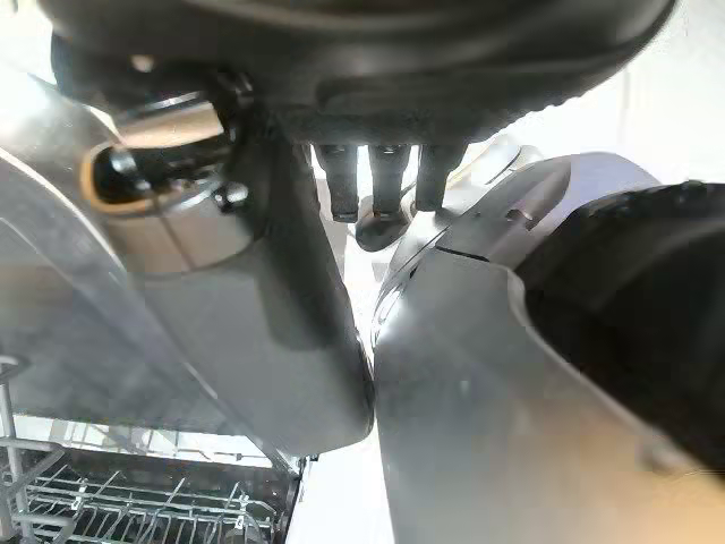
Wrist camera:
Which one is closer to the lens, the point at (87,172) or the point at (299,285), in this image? The point at (87,172) is closest.
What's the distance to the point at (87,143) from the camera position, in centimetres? Its depth is about 12.2 cm.
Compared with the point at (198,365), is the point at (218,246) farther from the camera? no
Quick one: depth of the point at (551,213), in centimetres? I'd say 9.9 cm.
